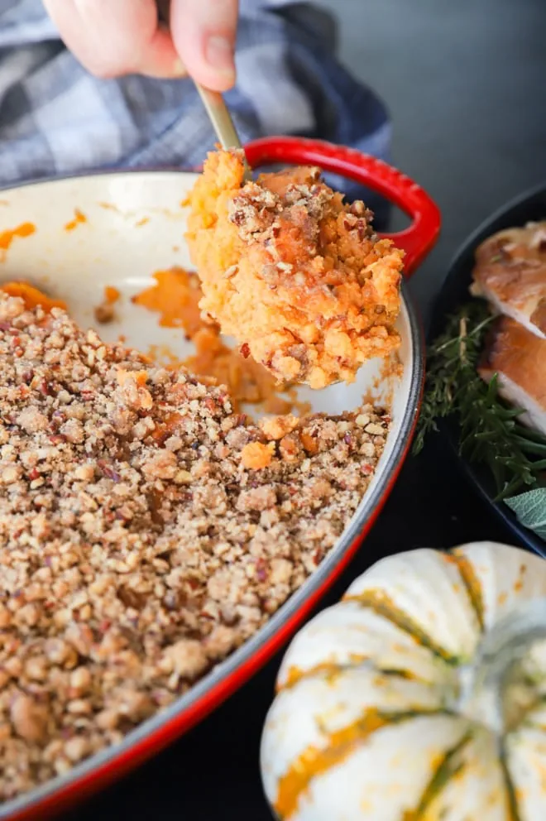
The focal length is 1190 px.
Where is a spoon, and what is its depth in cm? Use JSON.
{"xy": [222, 123], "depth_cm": 45.7}
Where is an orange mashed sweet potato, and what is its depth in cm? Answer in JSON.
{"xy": [293, 271], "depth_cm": 39.5}
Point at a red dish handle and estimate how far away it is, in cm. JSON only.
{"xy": [367, 178], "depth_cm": 47.0}
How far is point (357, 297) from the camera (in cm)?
39.7
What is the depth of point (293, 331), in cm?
40.0
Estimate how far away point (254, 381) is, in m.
0.466
